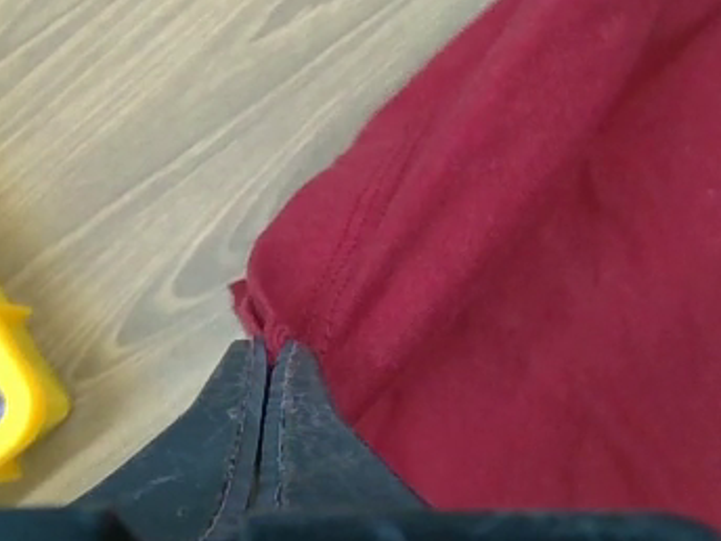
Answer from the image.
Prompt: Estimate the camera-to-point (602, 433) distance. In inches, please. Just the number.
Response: 13.2

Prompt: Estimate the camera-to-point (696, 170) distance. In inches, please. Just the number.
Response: 13.5

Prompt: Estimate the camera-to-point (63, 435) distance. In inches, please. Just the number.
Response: 14.8

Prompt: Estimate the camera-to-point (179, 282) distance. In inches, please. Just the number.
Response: 14.9

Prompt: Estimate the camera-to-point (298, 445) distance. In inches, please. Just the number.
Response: 3.7

